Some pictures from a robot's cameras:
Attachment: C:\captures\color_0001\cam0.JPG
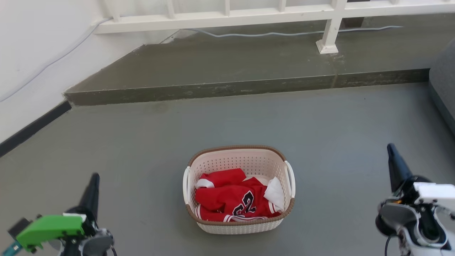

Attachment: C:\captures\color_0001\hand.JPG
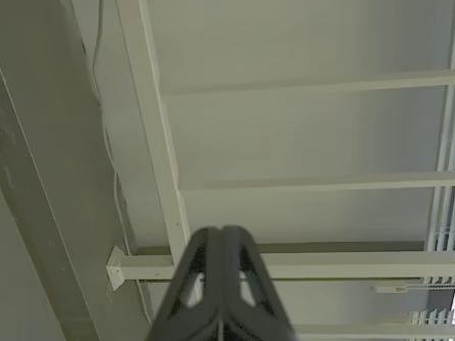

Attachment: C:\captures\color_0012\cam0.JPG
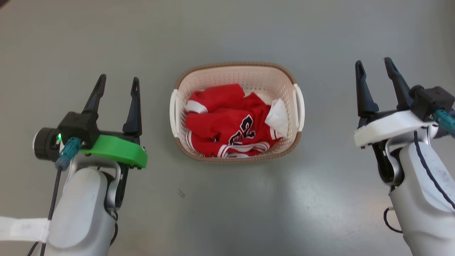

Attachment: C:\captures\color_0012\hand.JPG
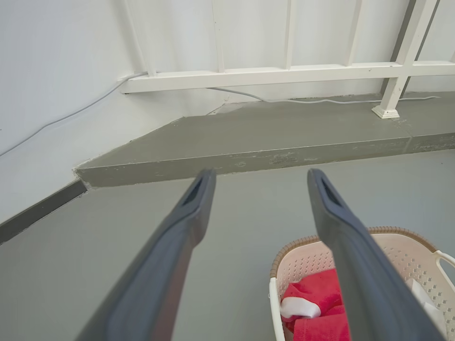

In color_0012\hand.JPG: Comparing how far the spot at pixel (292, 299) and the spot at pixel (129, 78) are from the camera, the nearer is the spot at pixel (292, 299).
